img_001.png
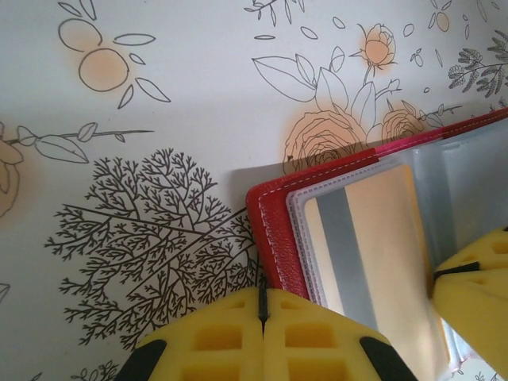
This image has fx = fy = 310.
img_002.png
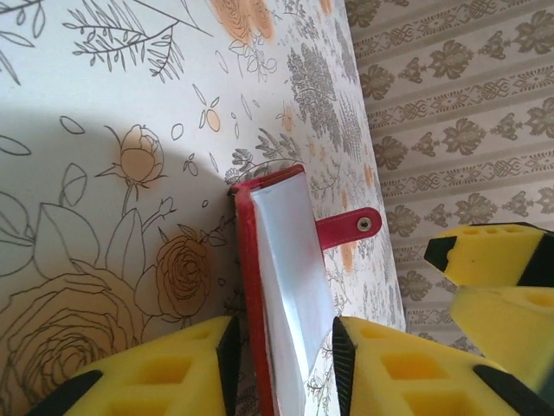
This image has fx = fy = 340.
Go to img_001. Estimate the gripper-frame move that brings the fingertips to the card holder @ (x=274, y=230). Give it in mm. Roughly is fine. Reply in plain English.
The end effector reaches the card holder @ (x=274, y=230) with its fingertips after moving 3 mm to the right, 21 mm up and 8 mm forward.
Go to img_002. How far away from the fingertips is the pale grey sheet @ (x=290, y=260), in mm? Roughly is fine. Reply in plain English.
The pale grey sheet @ (x=290, y=260) lies roughly 62 mm from the fingertips.
